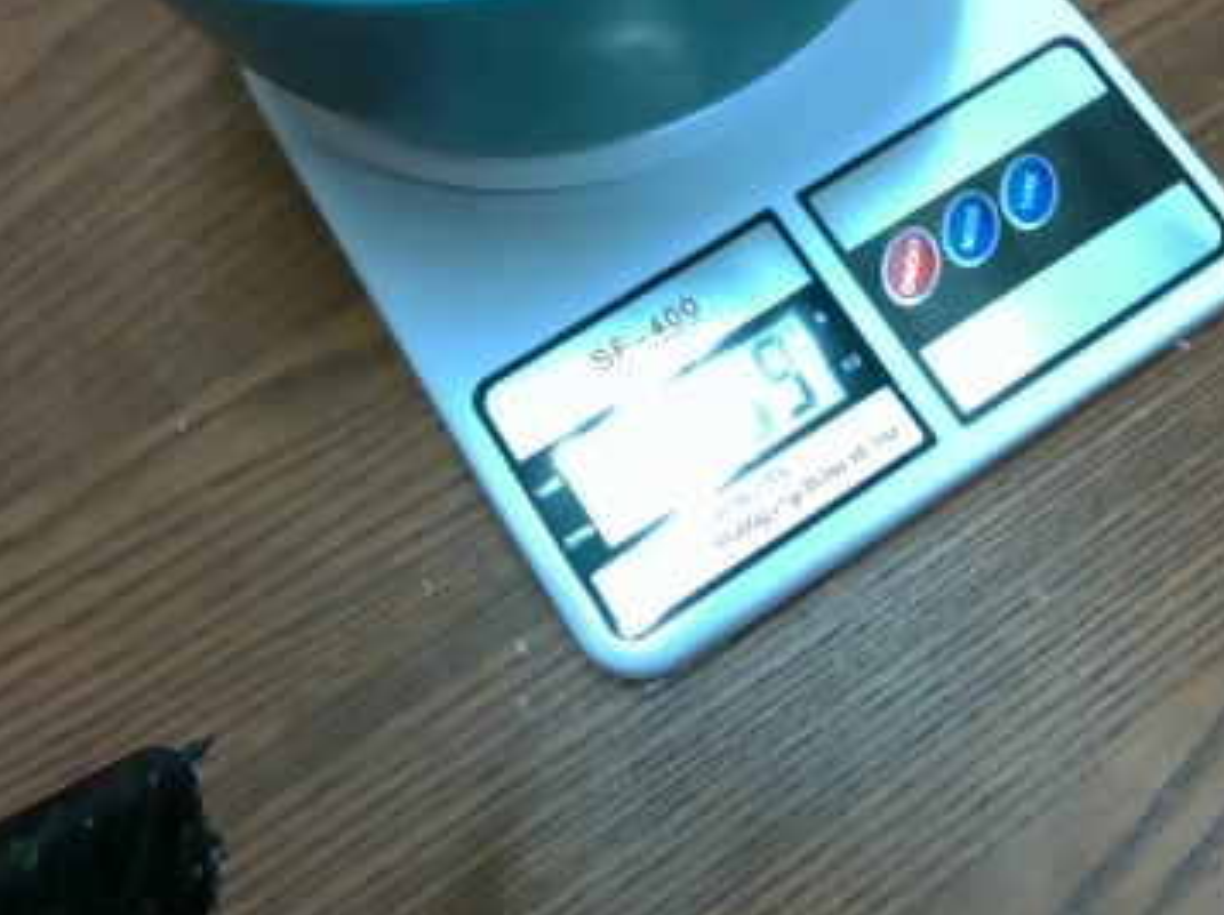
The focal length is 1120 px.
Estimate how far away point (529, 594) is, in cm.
21.3
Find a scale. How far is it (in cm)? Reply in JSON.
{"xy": [756, 313], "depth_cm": 21.0}
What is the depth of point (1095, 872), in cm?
19.1
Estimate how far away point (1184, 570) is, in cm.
20.8
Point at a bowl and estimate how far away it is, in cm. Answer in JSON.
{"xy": [564, 59], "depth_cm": 14.9}
